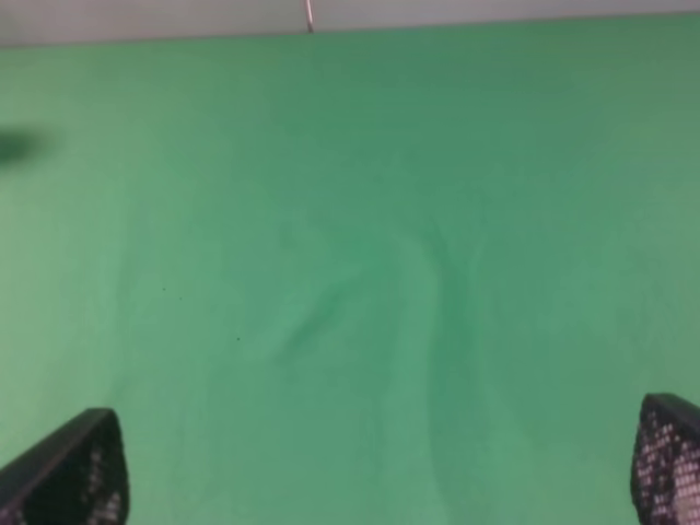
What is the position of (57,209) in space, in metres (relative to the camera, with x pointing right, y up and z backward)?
(-0.225, 0.041, -0.512)

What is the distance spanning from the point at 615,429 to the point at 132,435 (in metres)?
0.272

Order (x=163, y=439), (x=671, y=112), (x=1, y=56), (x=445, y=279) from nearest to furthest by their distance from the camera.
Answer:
(x=163, y=439) < (x=445, y=279) < (x=671, y=112) < (x=1, y=56)

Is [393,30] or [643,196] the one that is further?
[393,30]

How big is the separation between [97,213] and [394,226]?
8.82 inches

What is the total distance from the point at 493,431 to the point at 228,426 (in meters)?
0.151

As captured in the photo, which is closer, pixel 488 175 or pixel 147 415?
pixel 147 415

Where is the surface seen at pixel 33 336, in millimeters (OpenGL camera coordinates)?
(-206, -47, -435)

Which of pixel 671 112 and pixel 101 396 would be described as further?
pixel 671 112

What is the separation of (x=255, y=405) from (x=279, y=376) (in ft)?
0.075

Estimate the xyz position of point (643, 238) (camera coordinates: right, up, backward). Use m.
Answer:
(0.201, 0.017, -0.463)

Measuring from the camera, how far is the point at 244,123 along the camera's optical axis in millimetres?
572

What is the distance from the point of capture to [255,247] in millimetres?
477

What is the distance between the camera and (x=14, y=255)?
18.99 inches

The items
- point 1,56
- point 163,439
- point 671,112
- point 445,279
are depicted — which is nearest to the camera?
point 163,439

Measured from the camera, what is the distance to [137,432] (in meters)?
0.387

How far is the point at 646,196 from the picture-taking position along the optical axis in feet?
1.607

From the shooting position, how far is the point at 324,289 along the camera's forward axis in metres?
0.449

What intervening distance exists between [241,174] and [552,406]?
0.961ft

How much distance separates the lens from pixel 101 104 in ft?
1.961

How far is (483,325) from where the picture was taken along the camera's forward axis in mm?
423

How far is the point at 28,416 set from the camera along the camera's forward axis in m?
0.397

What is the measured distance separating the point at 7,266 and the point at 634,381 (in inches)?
16.62
